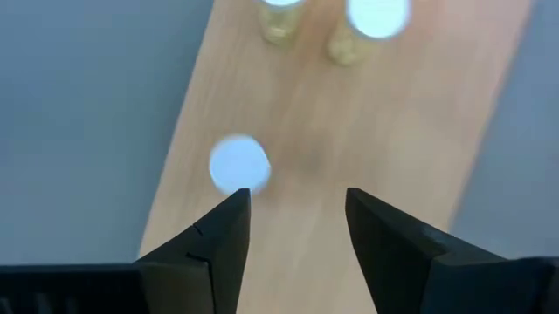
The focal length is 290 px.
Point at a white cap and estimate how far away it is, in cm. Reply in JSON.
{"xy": [239, 164], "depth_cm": 12.4}
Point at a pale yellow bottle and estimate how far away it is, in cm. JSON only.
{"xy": [376, 20], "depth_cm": 13.2}
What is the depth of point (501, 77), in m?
0.187
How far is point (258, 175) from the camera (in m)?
0.125
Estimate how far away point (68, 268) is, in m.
0.035
